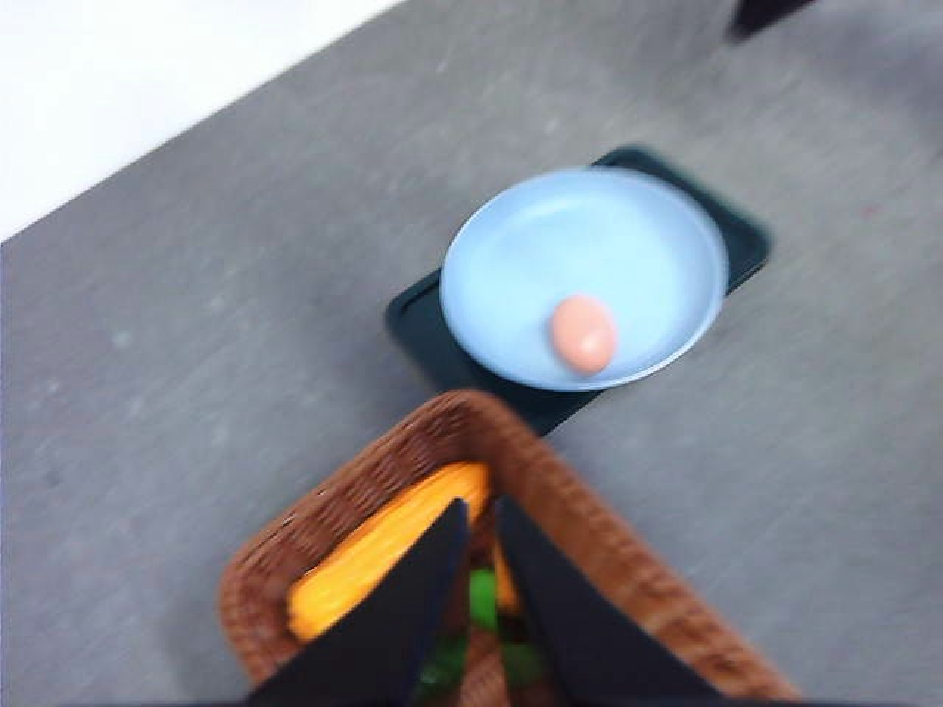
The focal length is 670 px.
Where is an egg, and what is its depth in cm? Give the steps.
Position in the image: (584, 338)
Edges: (562, 301), (605, 366)
Apparent size = sqrt((605 - 562)**2 + (366 - 301)**2) = 78 px
Real size ~ 5.8 cm
Depth = focal length * real size / apparent size = 670 * 5.8 / 78 = 49.8 cm
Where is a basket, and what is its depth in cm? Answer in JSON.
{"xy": [463, 426], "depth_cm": 42.0}
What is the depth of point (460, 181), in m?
0.605
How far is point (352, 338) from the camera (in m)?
0.532
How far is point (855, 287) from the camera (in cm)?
48.7
